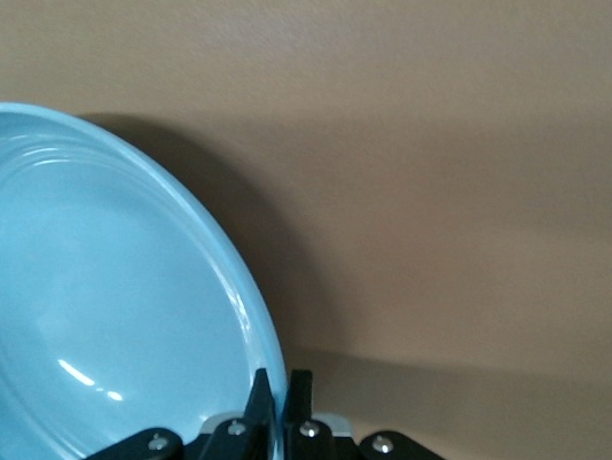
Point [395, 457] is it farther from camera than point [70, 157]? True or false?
false

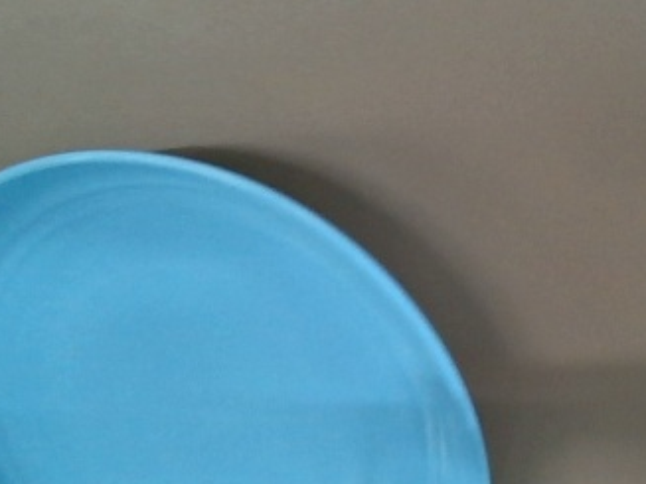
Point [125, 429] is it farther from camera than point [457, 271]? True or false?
true

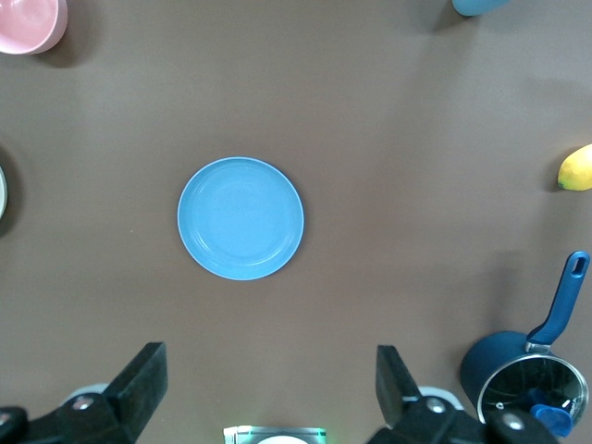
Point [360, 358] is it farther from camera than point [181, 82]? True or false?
true

